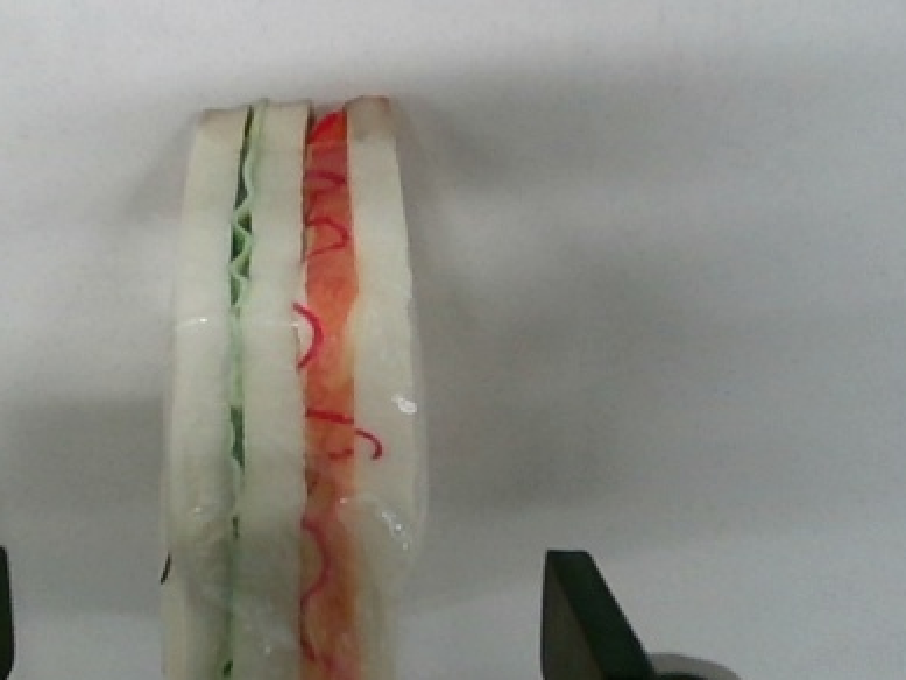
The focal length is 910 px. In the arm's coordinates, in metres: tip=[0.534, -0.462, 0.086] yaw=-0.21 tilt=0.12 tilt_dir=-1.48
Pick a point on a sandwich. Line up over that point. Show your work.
Sandwich: at (296, 448)
Spot straight below the gripper: (283, 559)
Gap right in the picture ~ 0.003 m
Gap up in the picture ~ 0.013 m
Picture right, in the arm's axes = (cos(yaw), sin(yaw)) = (cos(-0.21), sin(-0.21)) = (0.978, -0.208)
Picture up, in the arm's axes = (-sin(yaw), cos(yaw)) = (0.208, 0.978)
Move = gap right * picture right + gap up * picture up = 0.003 * (0.978, -0.208) + 0.013 * (0.208, 0.978) = (0.006, 0.012) m
New position = tip + move = (0.534, -0.462) + (0.006, 0.012) = (0.540, -0.450) m
Length of the move = sqrt(0.006**2 + 0.012**2) = 0.013 m
Already lined up (within 0.02 m)? 0.013 < 0.02, so yes
